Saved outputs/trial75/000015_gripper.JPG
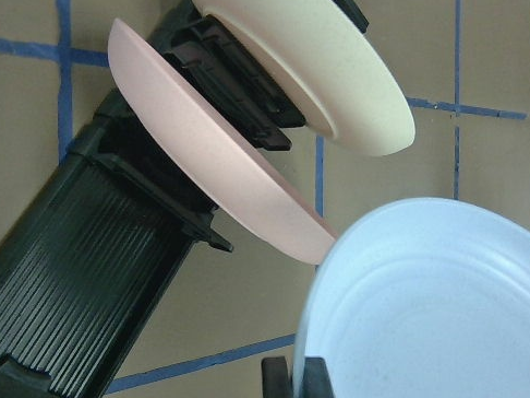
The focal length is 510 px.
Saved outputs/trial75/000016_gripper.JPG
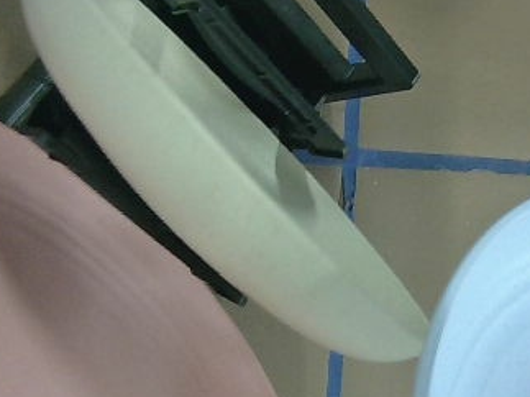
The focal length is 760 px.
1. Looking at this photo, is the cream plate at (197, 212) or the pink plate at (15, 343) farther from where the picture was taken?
The pink plate
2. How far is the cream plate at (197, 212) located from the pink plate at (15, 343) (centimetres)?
9.5 cm
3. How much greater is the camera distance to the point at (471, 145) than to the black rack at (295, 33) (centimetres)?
12.9 cm
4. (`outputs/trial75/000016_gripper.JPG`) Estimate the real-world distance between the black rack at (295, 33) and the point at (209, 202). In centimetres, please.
16.7 cm
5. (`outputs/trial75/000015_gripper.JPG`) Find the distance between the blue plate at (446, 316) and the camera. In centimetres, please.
21.0 cm
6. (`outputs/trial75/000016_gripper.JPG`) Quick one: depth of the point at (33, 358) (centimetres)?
26.1 cm
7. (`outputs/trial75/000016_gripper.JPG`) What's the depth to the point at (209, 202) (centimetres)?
20.0 cm
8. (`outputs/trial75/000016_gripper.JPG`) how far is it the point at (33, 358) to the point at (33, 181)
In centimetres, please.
6.7 cm
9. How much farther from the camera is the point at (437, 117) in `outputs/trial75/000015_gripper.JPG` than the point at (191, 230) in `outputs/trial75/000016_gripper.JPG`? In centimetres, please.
41.0 cm
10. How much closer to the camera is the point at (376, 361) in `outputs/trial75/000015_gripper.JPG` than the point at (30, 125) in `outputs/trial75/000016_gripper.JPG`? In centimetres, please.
12.8 cm
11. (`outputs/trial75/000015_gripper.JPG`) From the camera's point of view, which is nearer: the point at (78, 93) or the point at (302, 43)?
The point at (302, 43)
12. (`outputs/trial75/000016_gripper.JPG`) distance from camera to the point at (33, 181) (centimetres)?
29.2 cm
